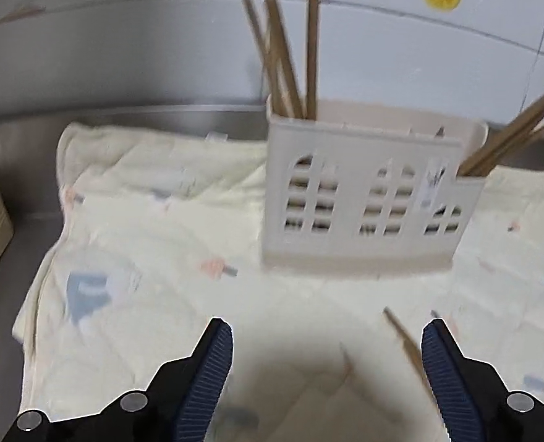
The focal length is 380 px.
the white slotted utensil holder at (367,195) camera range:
29 cm
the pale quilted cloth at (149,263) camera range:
33 cm
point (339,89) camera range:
38 cm
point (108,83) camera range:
35 cm
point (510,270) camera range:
35 cm
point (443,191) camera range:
29 cm
